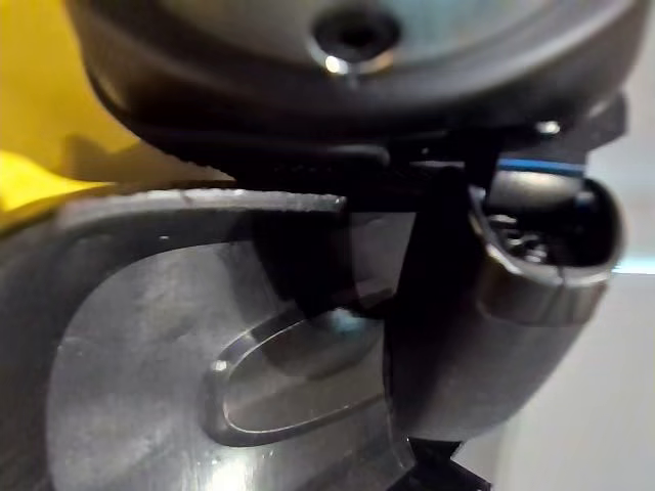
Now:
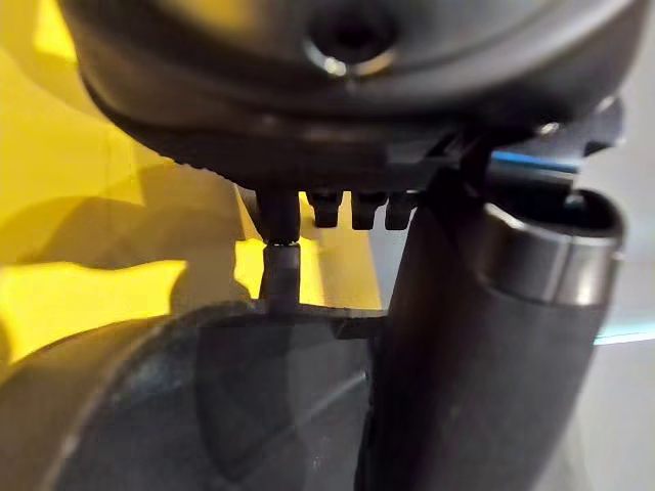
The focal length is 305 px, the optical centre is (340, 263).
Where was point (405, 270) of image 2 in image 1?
on the gripper
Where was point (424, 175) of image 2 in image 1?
on the gripper
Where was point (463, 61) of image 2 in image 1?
on the gripper
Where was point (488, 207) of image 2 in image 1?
on the gripper
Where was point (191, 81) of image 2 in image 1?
on the gripper
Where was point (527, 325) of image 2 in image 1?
on the gripper
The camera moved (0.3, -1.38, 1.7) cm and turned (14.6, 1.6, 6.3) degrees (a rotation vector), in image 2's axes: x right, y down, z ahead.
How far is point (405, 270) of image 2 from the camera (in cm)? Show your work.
Match in image 1: it moves with the camera, so can't triangulate
Depth ≈ 6.9 cm
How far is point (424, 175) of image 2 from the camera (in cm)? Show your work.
Match in image 1: it moves with the camera, so can't triangulate
Depth ≈ 6.8 cm
